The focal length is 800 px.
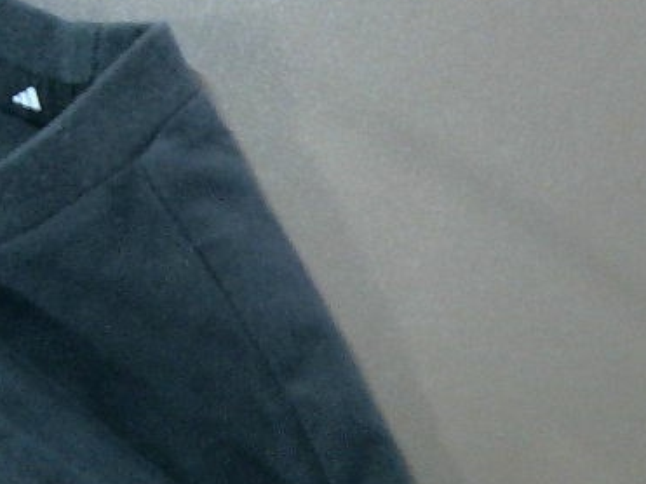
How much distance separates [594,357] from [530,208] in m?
0.032

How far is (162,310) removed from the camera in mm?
161

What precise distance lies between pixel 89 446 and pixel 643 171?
12.4 centimetres

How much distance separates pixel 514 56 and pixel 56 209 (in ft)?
0.327

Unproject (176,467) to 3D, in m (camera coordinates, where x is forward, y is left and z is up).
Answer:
(0.160, 0.029, -0.045)

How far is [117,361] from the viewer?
0.532ft

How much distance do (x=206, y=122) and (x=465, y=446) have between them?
3.28 inches

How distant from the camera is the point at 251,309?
6.30 inches

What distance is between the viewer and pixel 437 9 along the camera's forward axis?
6.76 inches

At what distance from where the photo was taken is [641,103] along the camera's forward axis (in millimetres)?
166

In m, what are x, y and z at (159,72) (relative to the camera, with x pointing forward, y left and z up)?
(0.162, 0.033, 0.034)

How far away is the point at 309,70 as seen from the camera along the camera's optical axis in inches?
6.77

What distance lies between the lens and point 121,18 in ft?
0.578

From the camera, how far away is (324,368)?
6.23 inches

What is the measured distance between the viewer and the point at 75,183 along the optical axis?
0.530ft

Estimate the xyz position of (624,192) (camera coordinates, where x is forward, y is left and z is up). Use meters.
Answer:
(0.165, -0.061, 0.010)
